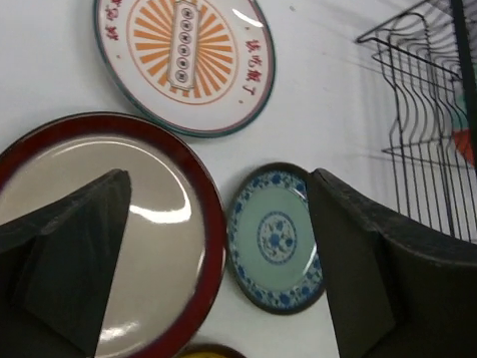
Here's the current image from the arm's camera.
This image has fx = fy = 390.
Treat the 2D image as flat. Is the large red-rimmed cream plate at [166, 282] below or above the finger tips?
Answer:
Below
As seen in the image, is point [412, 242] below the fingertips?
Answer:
Yes
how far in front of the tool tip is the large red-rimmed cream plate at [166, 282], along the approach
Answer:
2.6 cm
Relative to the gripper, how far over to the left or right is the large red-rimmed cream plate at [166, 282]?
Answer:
Left by 4.9 cm
